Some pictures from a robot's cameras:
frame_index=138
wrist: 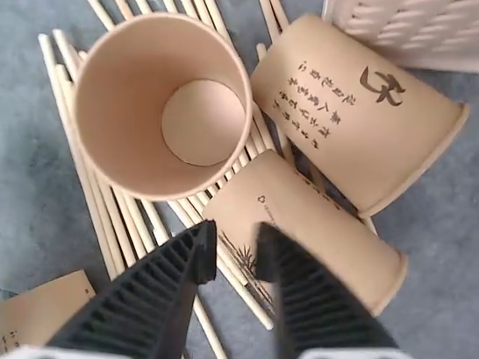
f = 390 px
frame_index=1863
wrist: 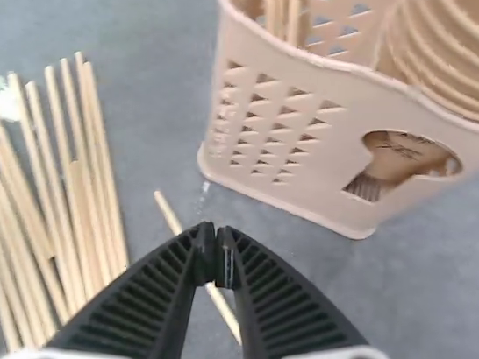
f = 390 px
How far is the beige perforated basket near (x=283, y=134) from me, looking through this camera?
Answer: 210 mm.
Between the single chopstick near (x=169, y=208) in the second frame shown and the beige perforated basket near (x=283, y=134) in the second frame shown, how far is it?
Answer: 111 mm.
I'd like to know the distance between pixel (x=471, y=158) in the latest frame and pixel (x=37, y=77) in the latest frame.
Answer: 298 mm.
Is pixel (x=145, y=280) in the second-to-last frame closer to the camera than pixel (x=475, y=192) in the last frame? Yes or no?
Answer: Yes.
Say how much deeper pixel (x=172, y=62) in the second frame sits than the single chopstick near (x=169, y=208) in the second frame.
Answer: 54 mm.
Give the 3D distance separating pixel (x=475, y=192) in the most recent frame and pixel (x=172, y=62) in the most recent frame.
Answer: 280 mm.
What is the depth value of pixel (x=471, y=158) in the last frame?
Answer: 173 mm.
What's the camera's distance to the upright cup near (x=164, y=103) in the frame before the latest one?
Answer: 248 mm.
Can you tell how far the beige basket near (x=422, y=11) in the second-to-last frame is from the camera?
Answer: 151 mm.
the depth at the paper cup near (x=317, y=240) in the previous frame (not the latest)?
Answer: 179 mm.
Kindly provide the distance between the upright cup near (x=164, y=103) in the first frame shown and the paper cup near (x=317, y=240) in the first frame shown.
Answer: 131 mm.
